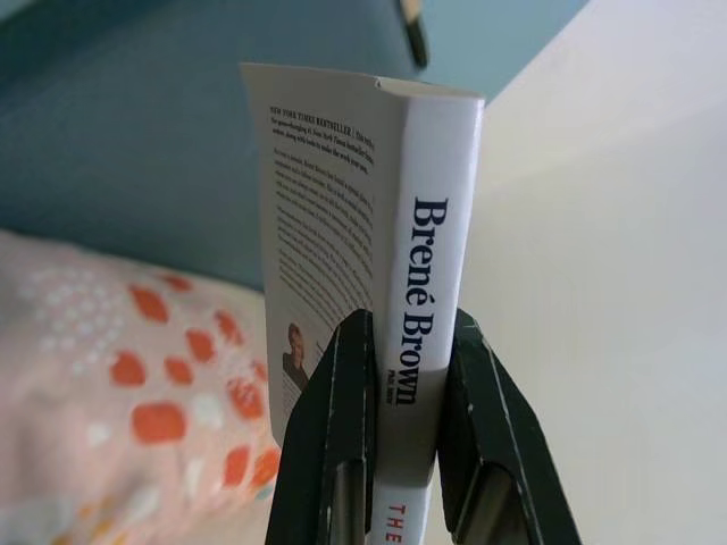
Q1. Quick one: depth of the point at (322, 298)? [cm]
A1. 14.6

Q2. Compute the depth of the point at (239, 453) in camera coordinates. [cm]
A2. 61.2

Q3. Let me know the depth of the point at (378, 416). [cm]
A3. 7.9

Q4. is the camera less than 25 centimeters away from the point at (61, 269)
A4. nope

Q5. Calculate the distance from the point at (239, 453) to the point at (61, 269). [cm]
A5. 31.6

